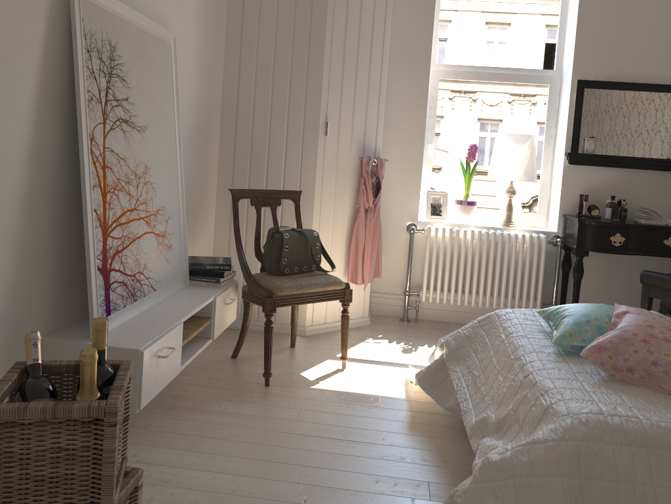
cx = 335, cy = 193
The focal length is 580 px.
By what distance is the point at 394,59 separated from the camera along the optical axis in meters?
4.03

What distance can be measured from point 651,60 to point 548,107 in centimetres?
70

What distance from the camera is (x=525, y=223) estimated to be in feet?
14.0

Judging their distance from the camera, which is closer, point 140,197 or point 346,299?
point 140,197

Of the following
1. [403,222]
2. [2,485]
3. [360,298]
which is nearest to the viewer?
[2,485]

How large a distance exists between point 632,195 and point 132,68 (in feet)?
10.8

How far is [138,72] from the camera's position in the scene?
2.28m

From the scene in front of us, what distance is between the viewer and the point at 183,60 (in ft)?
9.37

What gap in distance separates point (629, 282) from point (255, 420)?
2.83 metres

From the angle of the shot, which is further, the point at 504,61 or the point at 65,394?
the point at 504,61

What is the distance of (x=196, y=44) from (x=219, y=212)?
105 cm

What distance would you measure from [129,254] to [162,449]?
28.0 inches

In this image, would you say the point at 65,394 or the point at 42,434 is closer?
the point at 42,434

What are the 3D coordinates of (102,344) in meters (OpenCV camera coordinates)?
(-0.56, 0.36, 1.39)

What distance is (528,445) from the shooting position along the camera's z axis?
1.39m

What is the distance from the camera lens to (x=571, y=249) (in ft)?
12.7

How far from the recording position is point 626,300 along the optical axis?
3.95m

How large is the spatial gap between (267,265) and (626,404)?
1804 millimetres

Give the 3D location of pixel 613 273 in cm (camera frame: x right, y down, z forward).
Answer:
(190, 55, 395)

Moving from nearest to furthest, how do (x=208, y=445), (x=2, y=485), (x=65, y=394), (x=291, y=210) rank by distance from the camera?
(x=2, y=485)
(x=65, y=394)
(x=208, y=445)
(x=291, y=210)

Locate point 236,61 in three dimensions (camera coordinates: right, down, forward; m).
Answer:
(-0.60, -0.80, 3.50)

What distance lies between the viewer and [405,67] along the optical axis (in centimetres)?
403

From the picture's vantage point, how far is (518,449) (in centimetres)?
139
